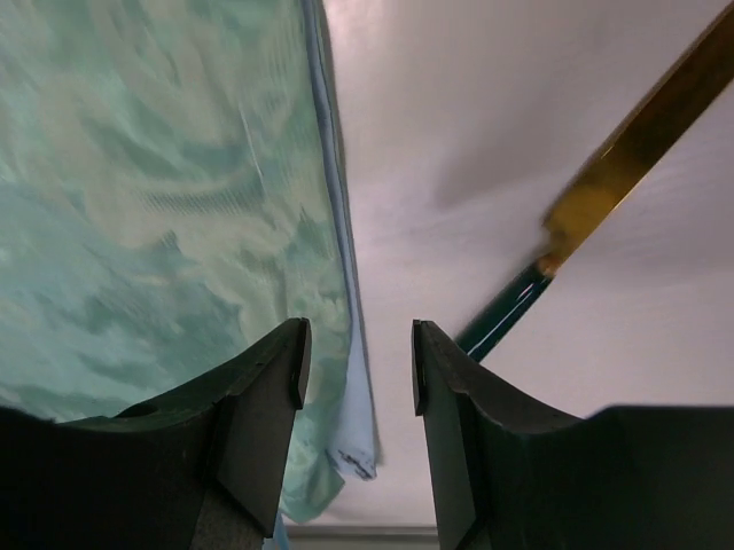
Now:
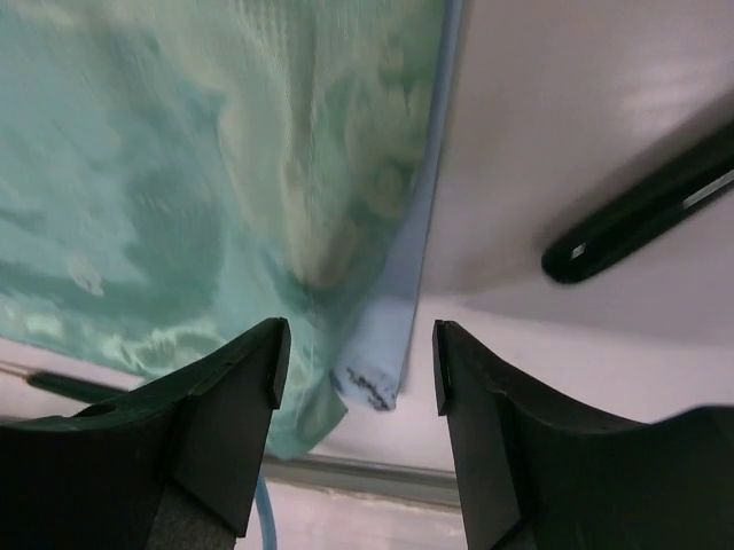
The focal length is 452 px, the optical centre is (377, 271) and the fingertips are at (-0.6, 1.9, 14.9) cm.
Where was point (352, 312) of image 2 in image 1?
[332, 410]
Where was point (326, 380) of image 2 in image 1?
[323, 460]
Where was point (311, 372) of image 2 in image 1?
[310, 455]
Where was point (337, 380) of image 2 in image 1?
[333, 460]
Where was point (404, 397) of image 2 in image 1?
[380, 466]
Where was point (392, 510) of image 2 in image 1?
out of view
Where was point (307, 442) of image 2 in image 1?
[316, 509]
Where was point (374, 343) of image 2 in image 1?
[352, 430]
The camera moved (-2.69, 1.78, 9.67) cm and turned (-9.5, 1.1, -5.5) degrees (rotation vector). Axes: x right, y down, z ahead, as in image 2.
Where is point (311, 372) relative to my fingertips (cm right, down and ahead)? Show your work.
Same point in image 1: (310, 455)
Lens distortion: small, but the shift is too small to rely on once the turn is undone
Depth ≈ 17.8 cm
Right of the camera = (x - centre x) * depth / focal length = (311 - 377) * 17.8 / 452 = -2.6 cm
Down from the camera = (y - centre y) * depth / focal length = (372 - 271) * 17.8 / 452 = 4.0 cm
Offset = (right, down, depth) - fingertips = (-2.6, 4.0, 17.8) - (-0.6, 1.9, 14.9) = (-2.0, 2.1, 2.9) cm
Between the fingers? no
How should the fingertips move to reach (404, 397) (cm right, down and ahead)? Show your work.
Same point in image 1: (380, 466)
Lens distortion: small
With the camera's turn undone = (380, 466) rotated by (9.5, -1.1, 5.5) degrees = (357, 382)
Shift in x = 357 - 404 = -47 px
Pixels from centre = 357 - 377 = -20 px
Depth = (focal length * move right - pixels from centre * move ahead) / shift = (452 * (-2.69) - (-20) * 9.67) / (-47) = (-1215.88 - (-193.4)) / (-47) = -1022.48 / (-47) = 21.8 cm
Right of the camera = (x - centre x) * depth / focal length = (404 - 377) * 21.8 / 452 = 1.3 cm
Down from the camera = (y - centre y) * depth / focal length = (397 - 271) * 21.8 / 452 = 6.1 cm
Offset = (right, down, depth) - fingertips = (1.3, 6.1, 21.8) - (-0.6, 1.9, 14.9) = (1.9, 4.2, 6.9) cm
Between the fingers? no
